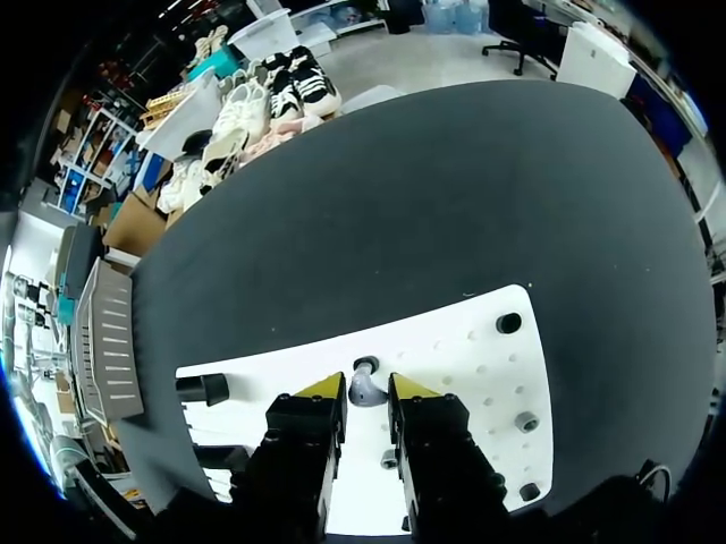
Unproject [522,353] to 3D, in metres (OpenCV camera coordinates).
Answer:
(0.086, 0.038, 0.110)

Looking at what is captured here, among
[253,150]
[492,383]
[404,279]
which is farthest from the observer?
[253,150]

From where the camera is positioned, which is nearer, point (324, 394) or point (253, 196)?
point (324, 394)

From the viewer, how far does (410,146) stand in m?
0.161

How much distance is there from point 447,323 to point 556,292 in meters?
0.077

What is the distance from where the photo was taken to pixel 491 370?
113mm

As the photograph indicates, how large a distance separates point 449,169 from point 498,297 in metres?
0.095

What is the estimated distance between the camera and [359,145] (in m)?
0.173

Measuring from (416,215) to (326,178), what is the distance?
7.9 centimetres

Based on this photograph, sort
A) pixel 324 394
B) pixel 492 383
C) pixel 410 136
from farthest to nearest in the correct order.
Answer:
pixel 410 136, pixel 492 383, pixel 324 394

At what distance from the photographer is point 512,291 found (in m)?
0.118

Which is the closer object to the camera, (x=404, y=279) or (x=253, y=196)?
(x=404, y=279)

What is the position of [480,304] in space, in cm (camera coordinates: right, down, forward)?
(6.2, 1.1, 12.2)

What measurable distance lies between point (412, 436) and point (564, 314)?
0.122m

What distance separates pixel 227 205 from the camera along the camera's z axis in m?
0.199

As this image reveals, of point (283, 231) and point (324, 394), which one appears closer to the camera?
point (324, 394)

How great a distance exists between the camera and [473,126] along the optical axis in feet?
0.500

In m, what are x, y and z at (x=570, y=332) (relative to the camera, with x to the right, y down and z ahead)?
(0.128, 0.030, 0.109)

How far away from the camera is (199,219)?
0.210 m

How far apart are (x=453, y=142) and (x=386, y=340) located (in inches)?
6.07

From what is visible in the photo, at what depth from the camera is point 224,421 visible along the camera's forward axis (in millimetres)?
147

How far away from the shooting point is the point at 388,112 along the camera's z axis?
17.5 cm

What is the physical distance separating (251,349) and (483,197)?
0.198 meters
